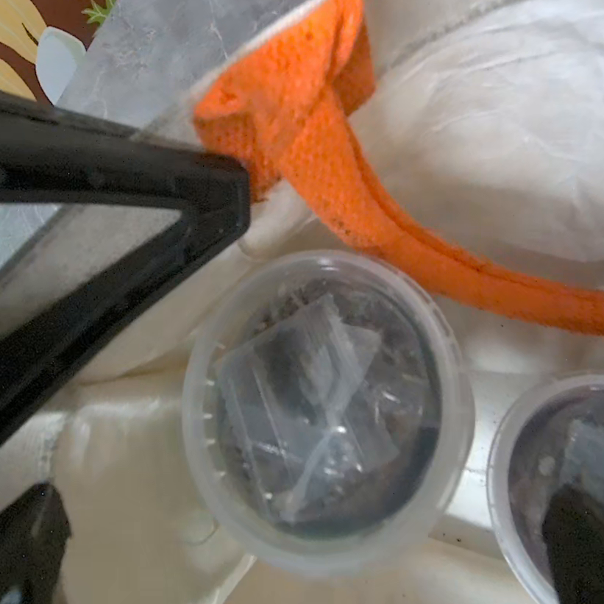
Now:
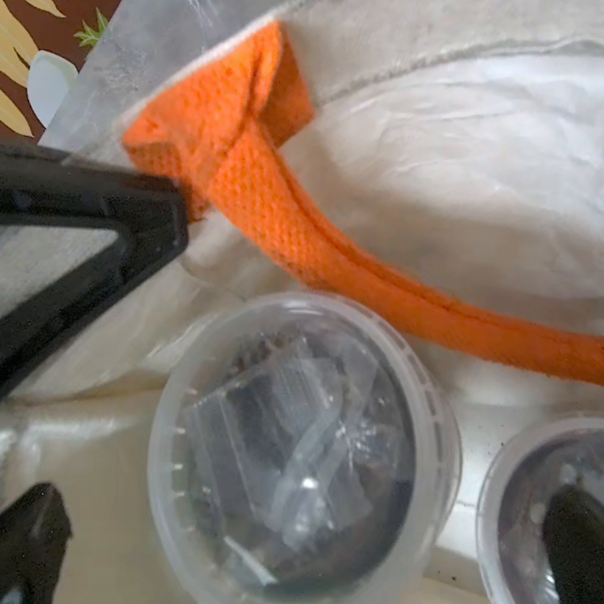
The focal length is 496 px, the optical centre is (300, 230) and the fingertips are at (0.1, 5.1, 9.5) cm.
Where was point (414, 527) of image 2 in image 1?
[438, 472]
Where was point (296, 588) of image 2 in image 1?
[324, 527]
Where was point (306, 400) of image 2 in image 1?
[334, 352]
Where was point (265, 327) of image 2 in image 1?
[292, 284]
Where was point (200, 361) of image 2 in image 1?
[228, 318]
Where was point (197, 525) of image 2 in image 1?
[230, 470]
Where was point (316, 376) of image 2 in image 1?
[343, 330]
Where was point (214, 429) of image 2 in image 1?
[243, 380]
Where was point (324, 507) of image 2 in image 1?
[352, 452]
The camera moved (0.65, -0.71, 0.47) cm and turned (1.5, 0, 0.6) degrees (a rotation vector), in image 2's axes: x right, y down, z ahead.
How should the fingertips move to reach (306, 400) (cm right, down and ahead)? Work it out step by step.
Match in image 1: (334, 352)
Lens distortion: small, but non-square pixels can throw off triangulation
Estimated depth ≈ 11.6 cm
Right of the camera ≈ 0.1 cm
Down from the camera ≈ 3.7 cm
From the fingertips = (right, down, depth) − fingertips = (0.1, 3.7, 11.6) − (0.1, 5.1, 9.5) = (0.0, -1.4, 2.1) cm
If I closed now, would that point be between the fingertips? no
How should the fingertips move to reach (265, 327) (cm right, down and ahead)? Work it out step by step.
Match in image 1: (292, 284)
Lens distortion: small
Corrected for the turn = (292, 284) rotated by (-1.5, 0, -0.6) degrees = (293, 297)
Parallax in y = 297 − 327 = -30 px
Pixels from centre = 297 − 230 = 67 px
Depth = (focal length × move down − pixels from centre × move ahead) ÷ parallax = (496 × (-0.71) − 67 × 0.47) ÷ (-30) = (-352.16 − 31.49) ÷ (-30) = -383.65 ÷ (-30) = 12.8 cm
Right of the camera ≈ -0.9 cm
Down from the camera ≈ 2.3 cm
From the fingertips = (right, down, depth) − fingertips = (-0.9, 2.3, 12.8) − (0.1, 5.1, 9.5) = (-1.0, -2.8, 3.3) cm
If I closed now, would that point be between the fingertips? no
